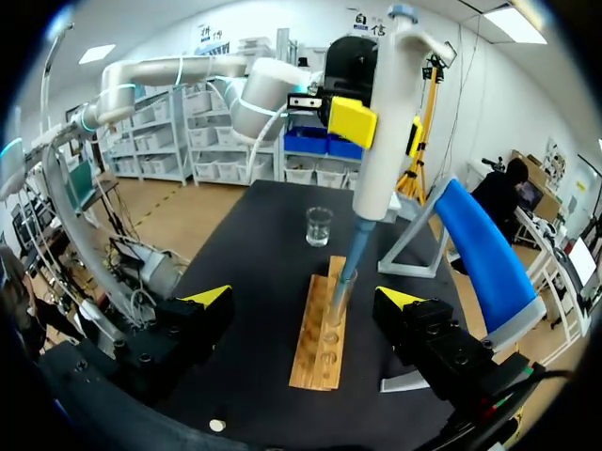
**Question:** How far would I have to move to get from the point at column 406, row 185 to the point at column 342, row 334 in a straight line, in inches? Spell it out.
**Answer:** Seventy-two inches.

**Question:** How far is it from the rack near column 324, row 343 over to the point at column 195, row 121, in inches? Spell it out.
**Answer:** One hundred seventeen inches.

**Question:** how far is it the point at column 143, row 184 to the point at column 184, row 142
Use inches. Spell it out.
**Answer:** Forty-three inches.

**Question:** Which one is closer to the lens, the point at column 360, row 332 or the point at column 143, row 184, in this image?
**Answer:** The point at column 360, row 332.

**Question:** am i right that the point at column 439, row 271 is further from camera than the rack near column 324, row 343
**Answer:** Yep.

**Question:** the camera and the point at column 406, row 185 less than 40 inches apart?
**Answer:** Nope.

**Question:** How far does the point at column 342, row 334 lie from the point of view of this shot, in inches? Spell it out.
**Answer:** Ten inches.

